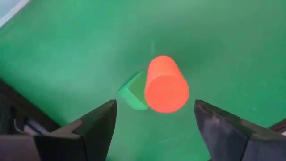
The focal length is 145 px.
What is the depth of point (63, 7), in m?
0.15
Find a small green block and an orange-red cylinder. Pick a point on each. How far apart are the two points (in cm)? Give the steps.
Small green block: pixel (133, 91), depth ≈ 16.3 cm
Orange-red cylinder: pixel (166, 84), depth ≈ 10.2 cm
Gap in the image plane ≈ 2.9 cm
Depth gap = 16.3 - 10.2 = 6.1 cm
Straight-line distance = sqrt(gap in the image plane^2 + depth gap^2) = sqrt(2.9^2 + 6.1^2) = 6.8 cm
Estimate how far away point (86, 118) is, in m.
0.07
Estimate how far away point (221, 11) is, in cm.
13.2
